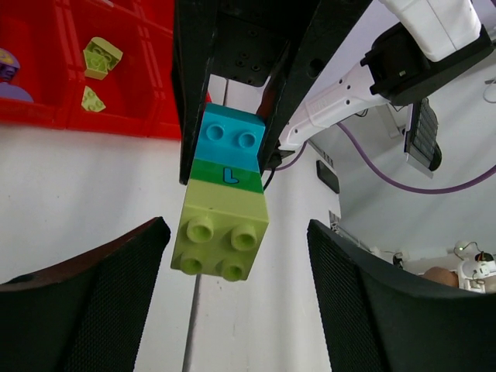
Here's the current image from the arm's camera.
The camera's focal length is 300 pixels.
Q: What's the spacing between the jaw tips and the pale yellow brick? Tell me briefly.
A: roughly 3.9 centimeters
